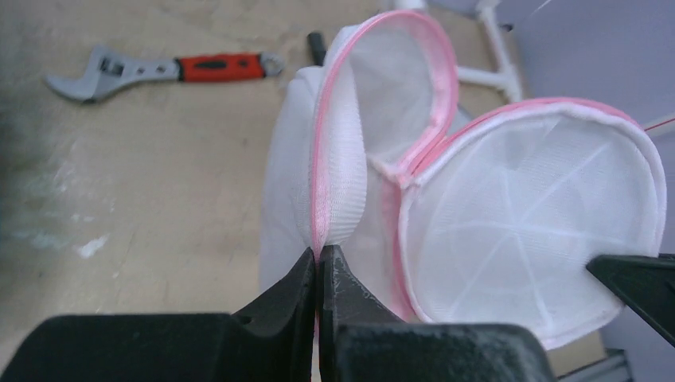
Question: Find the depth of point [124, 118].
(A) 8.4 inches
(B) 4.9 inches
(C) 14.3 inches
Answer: (C)

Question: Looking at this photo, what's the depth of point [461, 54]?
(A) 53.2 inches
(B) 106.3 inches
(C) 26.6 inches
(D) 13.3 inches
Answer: (C)

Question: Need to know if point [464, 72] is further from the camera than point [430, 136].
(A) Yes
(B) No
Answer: (A)

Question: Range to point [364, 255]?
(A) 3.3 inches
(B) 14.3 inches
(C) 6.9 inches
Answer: (C)

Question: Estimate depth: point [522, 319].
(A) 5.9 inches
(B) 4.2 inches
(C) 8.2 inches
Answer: (C)

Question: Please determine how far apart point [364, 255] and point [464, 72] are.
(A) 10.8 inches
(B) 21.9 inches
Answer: (B)

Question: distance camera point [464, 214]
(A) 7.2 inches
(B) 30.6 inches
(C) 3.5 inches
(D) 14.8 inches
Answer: (A)

